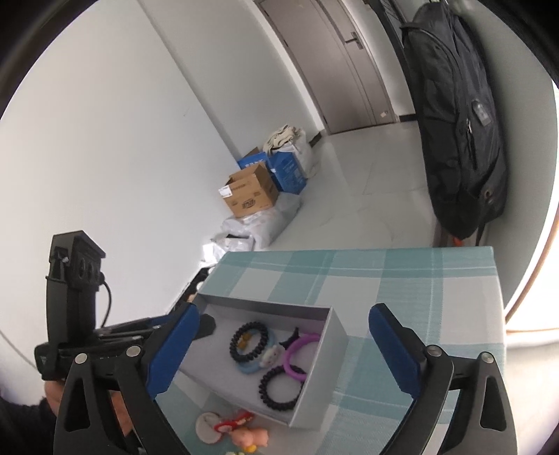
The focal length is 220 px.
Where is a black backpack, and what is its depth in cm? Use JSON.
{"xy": [439, 105], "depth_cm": 20.7}
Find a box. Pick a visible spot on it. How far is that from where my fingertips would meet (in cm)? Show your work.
Where the fingertips would meet: pixel (286, 302), depth ~ 12.9 cm
Box: pixel (249, 191), depth ~ 114.7 cm
Ahead = object depth - fingertip depth = 114.7 - 12.9 = 101.8 cm
Right of the fingertips ~ -19.6 cm
Down from the fingertips ~ -31.7 cm
Total distance = sqrt(ahead**2 + right**2 + down**2) = sqrt(101.8**2 + (-19.6)**2 + (-31.7)**2) = 108.4 cm
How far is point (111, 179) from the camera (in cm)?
73.5
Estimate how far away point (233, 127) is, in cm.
134.3
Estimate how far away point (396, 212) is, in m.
0.911
